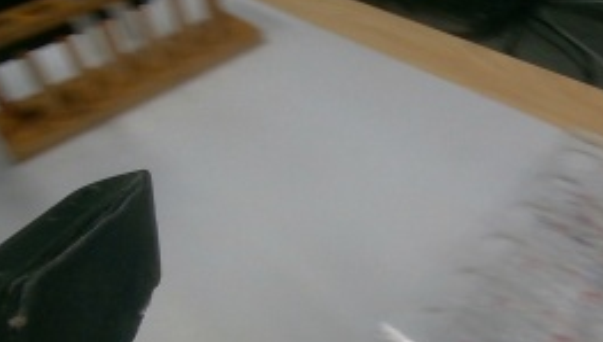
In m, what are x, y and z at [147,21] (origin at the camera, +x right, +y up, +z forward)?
(-0.125, 0.123, 0.419)

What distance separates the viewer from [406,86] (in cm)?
41.5

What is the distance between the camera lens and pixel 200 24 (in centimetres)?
49.8

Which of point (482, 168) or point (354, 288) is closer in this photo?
point (354, 288)

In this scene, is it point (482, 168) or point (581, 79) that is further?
point (581, 79)

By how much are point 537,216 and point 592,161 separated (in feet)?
0.228

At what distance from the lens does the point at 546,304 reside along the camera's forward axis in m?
0.252

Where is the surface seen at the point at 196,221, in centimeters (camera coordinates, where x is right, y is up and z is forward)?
(-6.8, -3.3, 33.4)

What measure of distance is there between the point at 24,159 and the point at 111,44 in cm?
11.1

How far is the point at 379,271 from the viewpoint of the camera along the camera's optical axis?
285mm

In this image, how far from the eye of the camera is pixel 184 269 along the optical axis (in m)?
0.306

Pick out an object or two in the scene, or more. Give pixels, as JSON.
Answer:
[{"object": "clear rack", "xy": [549, 290]}, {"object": "wooden rack", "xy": [88, 35]}]

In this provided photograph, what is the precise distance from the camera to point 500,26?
1.654m

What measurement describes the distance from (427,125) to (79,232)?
1.089 feet

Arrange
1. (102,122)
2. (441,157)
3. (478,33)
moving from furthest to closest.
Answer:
(478,33) > (102,122) > (441,157)

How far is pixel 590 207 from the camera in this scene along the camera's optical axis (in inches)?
11.65

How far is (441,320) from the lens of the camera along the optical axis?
258mm

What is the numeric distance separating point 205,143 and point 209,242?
99mm
